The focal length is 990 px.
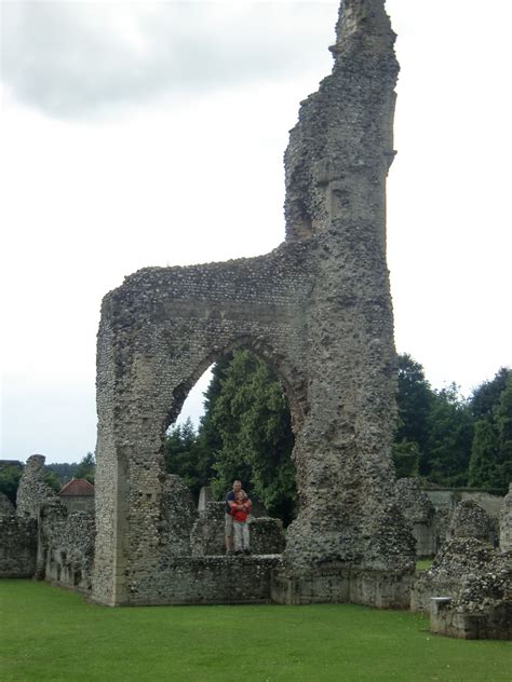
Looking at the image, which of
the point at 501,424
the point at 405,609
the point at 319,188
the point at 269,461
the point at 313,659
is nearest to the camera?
the point at 313,659

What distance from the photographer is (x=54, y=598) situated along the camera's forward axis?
59.9ft

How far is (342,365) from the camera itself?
18.7 metres

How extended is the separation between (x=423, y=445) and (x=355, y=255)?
1772 inches

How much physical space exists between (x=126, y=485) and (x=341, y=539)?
162 inches

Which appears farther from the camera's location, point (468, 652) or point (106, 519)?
point (106, 519)

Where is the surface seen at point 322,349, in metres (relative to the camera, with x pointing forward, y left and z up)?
(18.80, -1.26, -0.15)

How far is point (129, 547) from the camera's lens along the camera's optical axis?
1686 centimetres

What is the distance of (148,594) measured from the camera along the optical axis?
1683 cm

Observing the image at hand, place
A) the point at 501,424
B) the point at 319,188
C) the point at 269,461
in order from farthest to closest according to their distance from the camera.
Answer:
the point at 501,424
the point at 269,461
the point at 319,188

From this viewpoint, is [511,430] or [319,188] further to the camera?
[511,430]

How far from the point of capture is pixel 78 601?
17547mm

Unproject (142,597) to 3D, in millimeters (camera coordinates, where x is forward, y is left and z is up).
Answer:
(16750, 1919, -4321)

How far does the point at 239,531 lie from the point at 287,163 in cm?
752

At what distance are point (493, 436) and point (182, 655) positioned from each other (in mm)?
48039

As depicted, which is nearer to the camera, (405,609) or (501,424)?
(405,609)

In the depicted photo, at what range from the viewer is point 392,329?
1891cm

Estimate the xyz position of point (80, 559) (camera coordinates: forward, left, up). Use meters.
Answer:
(19.64, 3.47, -4.32)

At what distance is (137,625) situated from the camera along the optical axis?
1358 cm

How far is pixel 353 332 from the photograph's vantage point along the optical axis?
18797 millimetres

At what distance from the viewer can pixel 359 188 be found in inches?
758

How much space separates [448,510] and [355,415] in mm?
17508

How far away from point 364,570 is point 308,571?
3.26 ft
